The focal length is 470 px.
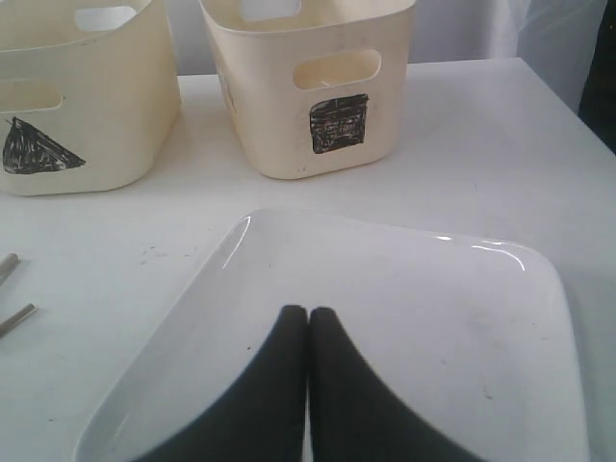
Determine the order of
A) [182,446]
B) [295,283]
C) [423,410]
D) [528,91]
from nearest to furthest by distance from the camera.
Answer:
[182,446] < [423,410] < [295,283] < [528,91]

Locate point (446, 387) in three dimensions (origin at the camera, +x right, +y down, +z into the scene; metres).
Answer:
(0.086, 0.110, 0.295)

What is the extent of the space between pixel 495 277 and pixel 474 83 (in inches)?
14.72

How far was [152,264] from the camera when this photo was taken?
40.8 centimetres

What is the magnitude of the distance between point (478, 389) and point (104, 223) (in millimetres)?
358

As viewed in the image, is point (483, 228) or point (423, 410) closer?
point (423, 410)

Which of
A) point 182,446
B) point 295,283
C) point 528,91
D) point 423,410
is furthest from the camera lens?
point 528,91

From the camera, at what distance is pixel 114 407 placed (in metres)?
0.301

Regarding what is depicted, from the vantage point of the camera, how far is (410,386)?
29.7 centimetres

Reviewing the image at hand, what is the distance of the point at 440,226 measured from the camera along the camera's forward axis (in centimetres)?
41.8

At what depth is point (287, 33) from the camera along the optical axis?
370mm

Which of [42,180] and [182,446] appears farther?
[42,180]

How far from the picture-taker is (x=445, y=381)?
11.74 inches

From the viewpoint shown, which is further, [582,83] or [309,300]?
[582,83]

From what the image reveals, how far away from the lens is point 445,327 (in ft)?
1.083

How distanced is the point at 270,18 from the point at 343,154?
0.239 meters

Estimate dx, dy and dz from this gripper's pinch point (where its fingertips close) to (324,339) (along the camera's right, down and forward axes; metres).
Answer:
(0.004, -0.005, -0.023)

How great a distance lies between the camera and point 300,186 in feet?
1.601

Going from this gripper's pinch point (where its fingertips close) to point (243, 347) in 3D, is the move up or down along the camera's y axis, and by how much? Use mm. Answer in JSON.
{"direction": "down", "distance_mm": 65}

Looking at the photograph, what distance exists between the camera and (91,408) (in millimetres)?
304

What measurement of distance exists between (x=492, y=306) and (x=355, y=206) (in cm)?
15.7

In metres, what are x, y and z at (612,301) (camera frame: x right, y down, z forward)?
(0.216, 0.065, 0.339)

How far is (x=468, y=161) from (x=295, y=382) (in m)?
0.458

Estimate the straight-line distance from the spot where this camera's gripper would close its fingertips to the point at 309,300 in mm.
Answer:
243

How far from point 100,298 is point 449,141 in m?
0.389

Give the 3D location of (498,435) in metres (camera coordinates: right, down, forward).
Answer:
(0.107, 0.127, 0.270)

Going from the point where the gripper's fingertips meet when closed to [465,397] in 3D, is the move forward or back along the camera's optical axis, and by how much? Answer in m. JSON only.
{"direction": "forward", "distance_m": 0.168}
